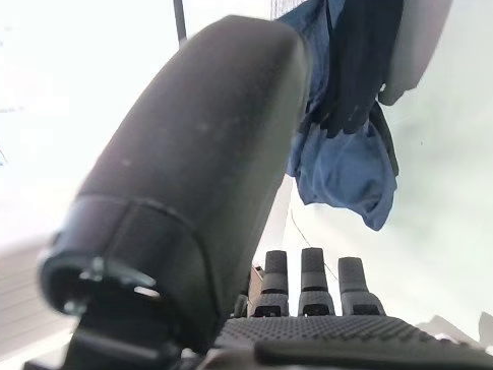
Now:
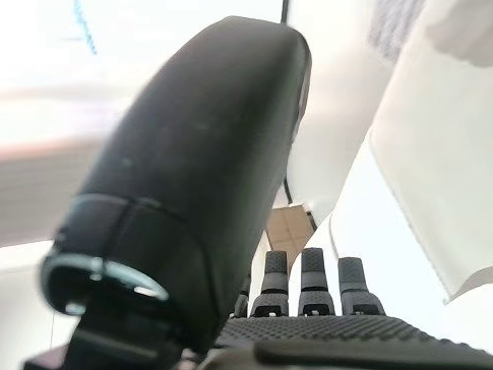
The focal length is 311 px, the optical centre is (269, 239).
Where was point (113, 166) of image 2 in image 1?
on the gripper
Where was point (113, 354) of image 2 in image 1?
on the gripper
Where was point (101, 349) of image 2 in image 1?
on the gripper
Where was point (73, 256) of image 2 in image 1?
on the gripper
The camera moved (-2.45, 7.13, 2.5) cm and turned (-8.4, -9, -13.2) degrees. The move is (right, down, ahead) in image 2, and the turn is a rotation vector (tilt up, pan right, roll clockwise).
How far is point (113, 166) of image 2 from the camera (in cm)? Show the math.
Match in image 1: it moves with the camera, so can't triangulate
Depth ~ 5.6 cm
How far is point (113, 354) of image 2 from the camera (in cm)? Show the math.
Match in image 1: it moves with the camera, so can't triangulate
Depth ~ 5.1 cm
